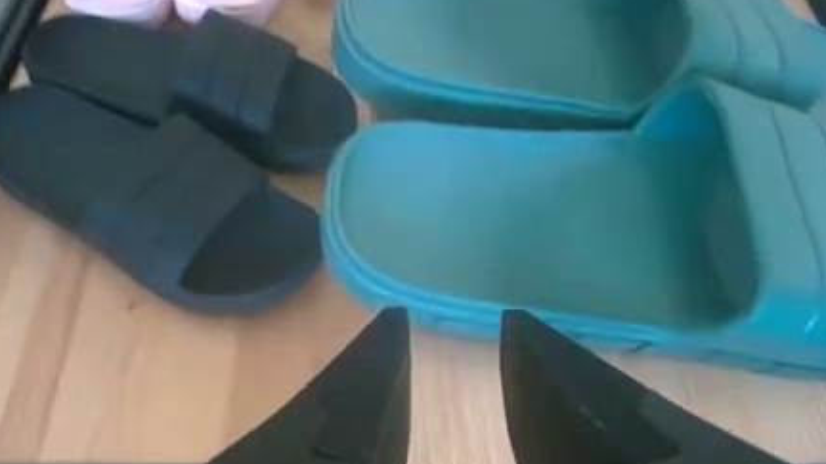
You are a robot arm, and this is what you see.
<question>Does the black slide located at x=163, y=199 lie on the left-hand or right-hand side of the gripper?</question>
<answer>left</answer>
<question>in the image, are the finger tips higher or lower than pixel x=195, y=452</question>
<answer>higher</answer>
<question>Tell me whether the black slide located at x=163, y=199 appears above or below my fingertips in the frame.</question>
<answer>above</answer>
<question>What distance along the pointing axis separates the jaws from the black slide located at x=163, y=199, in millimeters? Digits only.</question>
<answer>241</answer>
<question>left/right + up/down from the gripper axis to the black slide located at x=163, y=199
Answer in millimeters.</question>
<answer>left by 148; down by 46</answer>
